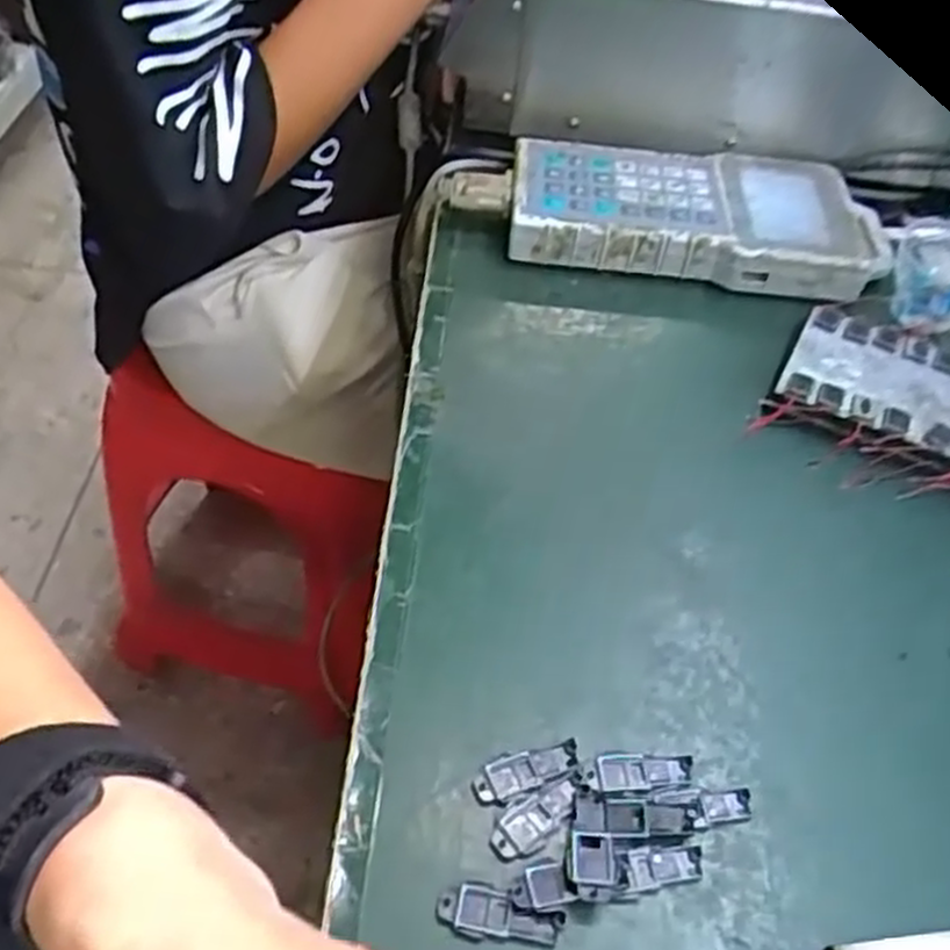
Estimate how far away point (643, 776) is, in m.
0.334
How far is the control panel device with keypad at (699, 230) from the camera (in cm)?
55.8
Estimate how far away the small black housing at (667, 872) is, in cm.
31.3
